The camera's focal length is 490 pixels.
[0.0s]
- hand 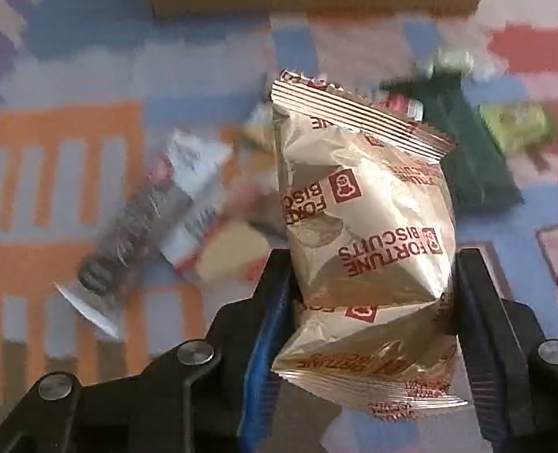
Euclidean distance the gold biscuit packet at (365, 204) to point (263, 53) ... 21.2 centimeters
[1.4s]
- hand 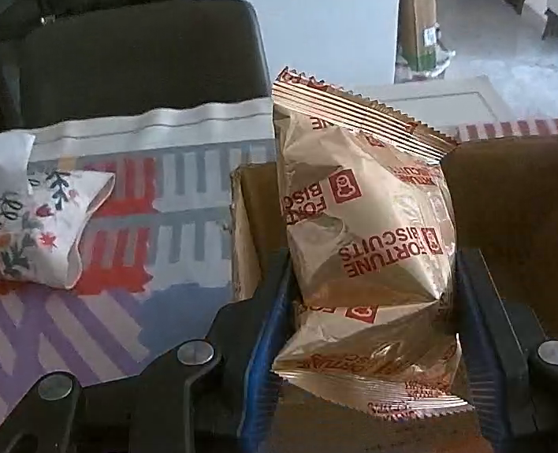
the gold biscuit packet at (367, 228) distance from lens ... 9.6 centimeters
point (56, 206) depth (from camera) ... 42.7 centimeters
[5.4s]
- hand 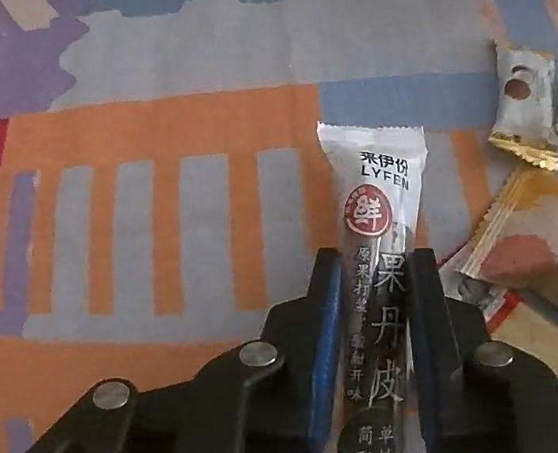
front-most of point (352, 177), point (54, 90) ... point (352, 177)
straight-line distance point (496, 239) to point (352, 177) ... 4.8 centimeters
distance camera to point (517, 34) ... 16.6 centimeters
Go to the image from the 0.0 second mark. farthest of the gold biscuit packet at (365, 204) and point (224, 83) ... point (224, 83)
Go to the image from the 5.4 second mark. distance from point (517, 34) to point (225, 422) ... 17.7 centimeters
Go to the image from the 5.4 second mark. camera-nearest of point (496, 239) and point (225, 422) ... point (225, 422)
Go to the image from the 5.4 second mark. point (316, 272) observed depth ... 11.2 centimeters
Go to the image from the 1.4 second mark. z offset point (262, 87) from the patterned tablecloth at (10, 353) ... 25.8 centimeters
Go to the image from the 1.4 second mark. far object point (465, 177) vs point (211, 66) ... point (211, 66)
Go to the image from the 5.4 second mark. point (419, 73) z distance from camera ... 16.4 centimeters
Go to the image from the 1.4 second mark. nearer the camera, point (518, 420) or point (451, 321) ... point (518, 420)
